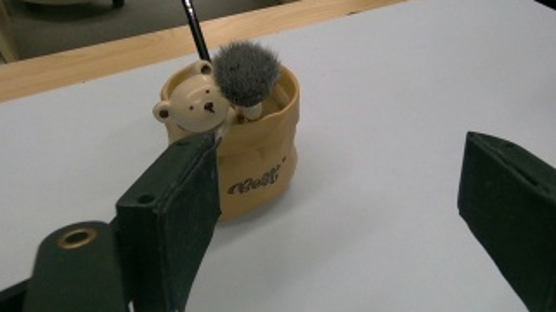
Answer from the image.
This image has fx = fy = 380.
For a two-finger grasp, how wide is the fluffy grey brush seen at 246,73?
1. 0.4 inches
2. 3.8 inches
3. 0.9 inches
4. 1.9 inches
3
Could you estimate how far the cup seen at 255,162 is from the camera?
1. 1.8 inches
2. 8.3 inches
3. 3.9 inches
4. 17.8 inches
2
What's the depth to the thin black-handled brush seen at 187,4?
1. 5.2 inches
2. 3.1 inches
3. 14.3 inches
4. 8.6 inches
4
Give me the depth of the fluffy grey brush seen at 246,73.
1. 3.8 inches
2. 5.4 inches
2
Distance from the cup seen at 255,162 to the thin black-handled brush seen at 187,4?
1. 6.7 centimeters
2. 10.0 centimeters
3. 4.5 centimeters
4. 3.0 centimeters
2
